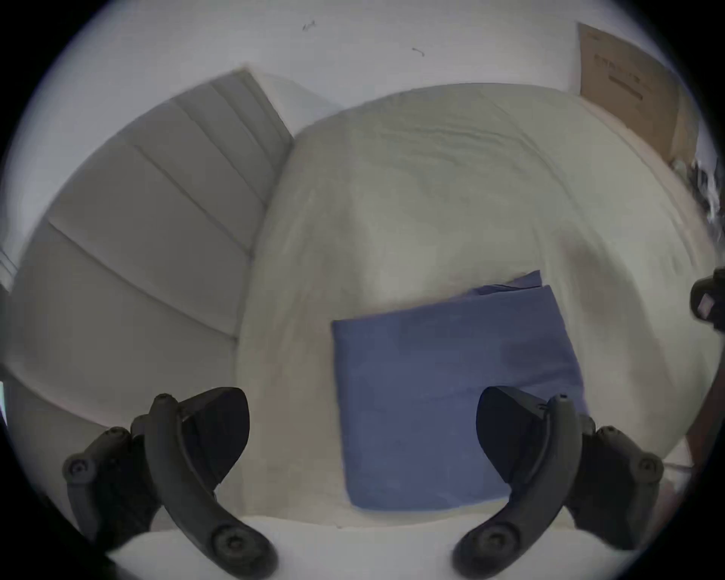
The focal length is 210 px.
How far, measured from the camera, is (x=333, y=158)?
0.441m

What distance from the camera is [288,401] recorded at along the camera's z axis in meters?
0.226

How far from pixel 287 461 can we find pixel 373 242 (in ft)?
0.987

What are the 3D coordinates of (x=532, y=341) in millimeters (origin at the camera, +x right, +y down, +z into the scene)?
(163, 48, 160)

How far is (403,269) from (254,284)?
0.247 meters

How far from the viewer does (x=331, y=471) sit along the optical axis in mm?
176

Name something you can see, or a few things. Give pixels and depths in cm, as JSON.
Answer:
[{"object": "blue short-sleeved shirt", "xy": [451, 395], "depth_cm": 17.0}]

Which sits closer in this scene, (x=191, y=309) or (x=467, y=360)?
(x=467, y=360)

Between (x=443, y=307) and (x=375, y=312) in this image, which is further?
(x=375, y=312)

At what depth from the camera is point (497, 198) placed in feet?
0.796

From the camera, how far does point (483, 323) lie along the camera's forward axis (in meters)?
0.184

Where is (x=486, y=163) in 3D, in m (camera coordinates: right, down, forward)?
(0.207, -0.212, 0.278)

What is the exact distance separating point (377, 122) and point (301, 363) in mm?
617

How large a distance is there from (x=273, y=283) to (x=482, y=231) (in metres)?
0.304

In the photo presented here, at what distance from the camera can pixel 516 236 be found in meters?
0.212

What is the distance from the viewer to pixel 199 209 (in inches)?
9.95

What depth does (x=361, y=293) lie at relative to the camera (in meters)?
0.252

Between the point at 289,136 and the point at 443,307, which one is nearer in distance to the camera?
the point at 443,307
